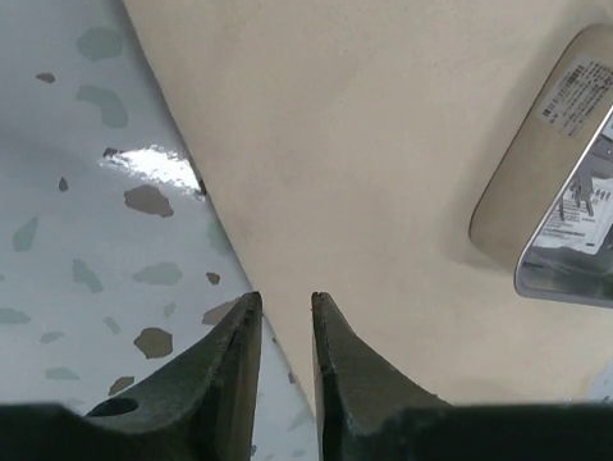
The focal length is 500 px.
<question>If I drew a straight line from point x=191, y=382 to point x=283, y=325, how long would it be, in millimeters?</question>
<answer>183 mm.</answer>
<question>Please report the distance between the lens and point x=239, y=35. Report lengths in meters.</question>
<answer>0.18 m.</answer>
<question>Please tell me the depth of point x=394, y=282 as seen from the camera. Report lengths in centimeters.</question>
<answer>29 cm.</answer>
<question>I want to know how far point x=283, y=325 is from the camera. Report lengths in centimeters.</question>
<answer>26 cm.</answer>
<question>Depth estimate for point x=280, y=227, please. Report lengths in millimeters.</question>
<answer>232 mm.</answer>
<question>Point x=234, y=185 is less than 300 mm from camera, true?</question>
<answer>Yes.</answer>
